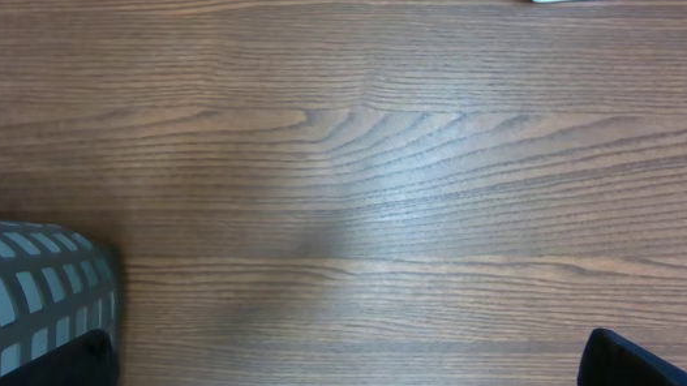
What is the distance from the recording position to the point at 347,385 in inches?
13.87

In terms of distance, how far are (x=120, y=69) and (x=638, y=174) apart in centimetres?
44.2

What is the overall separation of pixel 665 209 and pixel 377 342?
0.269 meters

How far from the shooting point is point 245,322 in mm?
348

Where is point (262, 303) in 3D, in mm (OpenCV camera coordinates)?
(-68, 92, 348)

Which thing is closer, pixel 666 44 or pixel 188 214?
pixel 188 214

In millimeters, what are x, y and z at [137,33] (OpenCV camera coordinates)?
(-171, -132, 345)

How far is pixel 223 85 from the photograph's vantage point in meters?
0.349

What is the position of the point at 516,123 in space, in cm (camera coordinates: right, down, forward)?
(14.4, -5.8, 36.2)

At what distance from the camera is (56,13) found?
0.341 metres

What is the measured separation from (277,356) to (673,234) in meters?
0.351

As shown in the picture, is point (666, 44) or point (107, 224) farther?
point (666, 44)

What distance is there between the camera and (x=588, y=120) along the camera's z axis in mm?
365

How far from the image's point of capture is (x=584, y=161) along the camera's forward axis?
36.5cm

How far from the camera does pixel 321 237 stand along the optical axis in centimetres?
35.2

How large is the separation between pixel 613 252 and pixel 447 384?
0.588ft

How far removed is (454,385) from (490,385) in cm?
3.1

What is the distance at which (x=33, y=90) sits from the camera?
33.9 cm

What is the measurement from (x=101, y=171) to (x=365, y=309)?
0.249 m

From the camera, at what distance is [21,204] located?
338 millimetres
